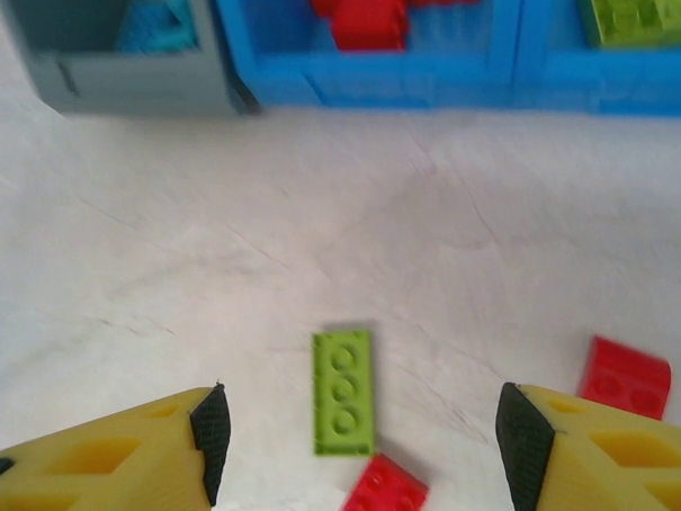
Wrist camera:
* **the blue bin seen at (456, 63) depth (from camera):** 0.223 m
* **fingertip-nearest of the lime green brick seen at (341, 353), the grey bin seen at (63, 15):** the lime green brick
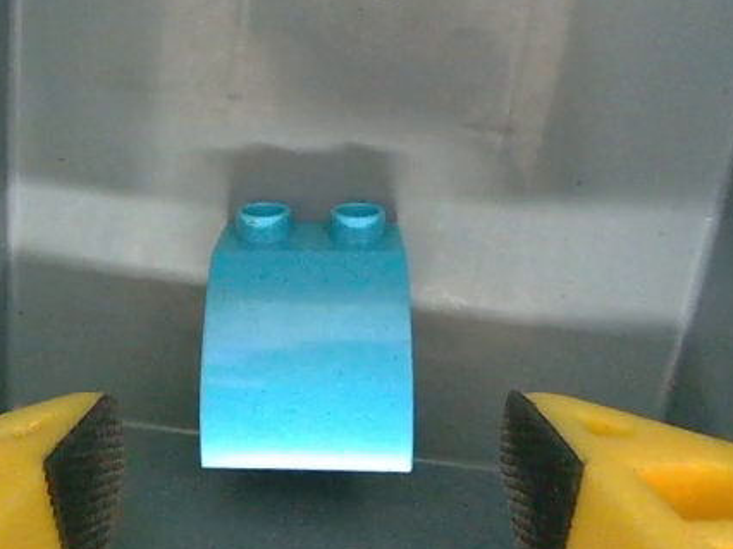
* **the grey bin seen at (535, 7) depth (from camera):** 0.114 m
